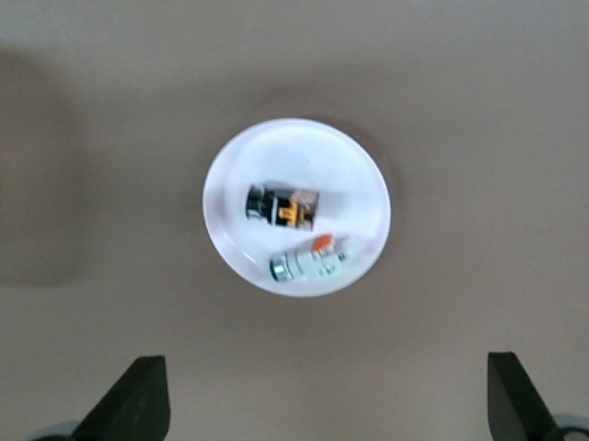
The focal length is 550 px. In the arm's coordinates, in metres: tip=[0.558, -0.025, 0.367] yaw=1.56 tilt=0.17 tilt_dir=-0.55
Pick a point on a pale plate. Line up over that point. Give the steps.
Pale plate: pixel (290, 153)
Spot straight below the gripper: (382, 126)
Error right in the picture ~ -0.090 m
Error up in the picture ~ -0.027 m
Picture right, in the arm's axes = (cos(yaw), sin(yaw)) = (cos(1.56), sin(1.56)) = (0.011, 1.000)
Picture up, in the arm's axes = (-sin(yaw), cos(yaw)) = (-1.000, 0.011)
Move = error right * picture right + error up * picture up = -0.090 * (0.011, 1.000) + (-0.027) * (-1.000, 0.011) = (0.026, -0.090) m
Goal = tip + move = (0.558, -0.025) + (0.026, -0.090) = (0.584, -0.115) m
Length of the move = sqrt(0.026**2 + (-0.090)**2) = 0.094 m
Already lined up (within 0.02 m)? 0.094 >= 0.02, so no
